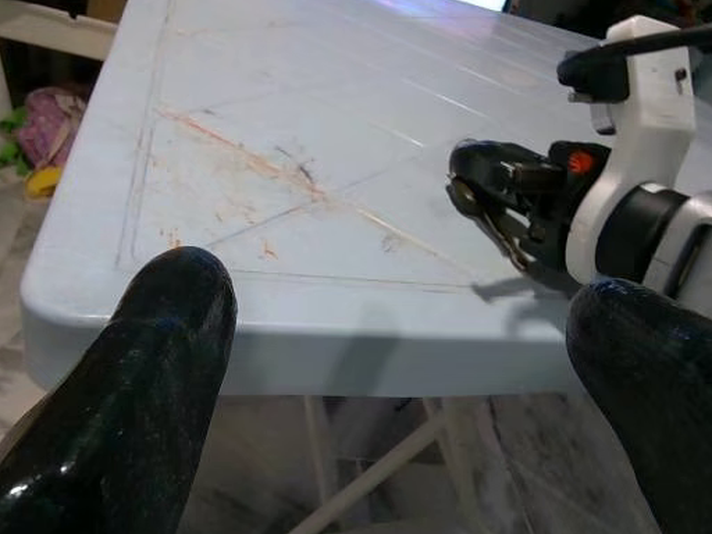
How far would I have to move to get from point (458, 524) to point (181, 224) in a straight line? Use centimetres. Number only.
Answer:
84.6
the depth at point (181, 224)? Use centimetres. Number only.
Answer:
25.4
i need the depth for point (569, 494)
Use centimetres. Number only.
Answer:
103.7
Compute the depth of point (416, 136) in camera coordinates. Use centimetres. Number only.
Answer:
40.0
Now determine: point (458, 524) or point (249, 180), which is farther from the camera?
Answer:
point (458, 524)
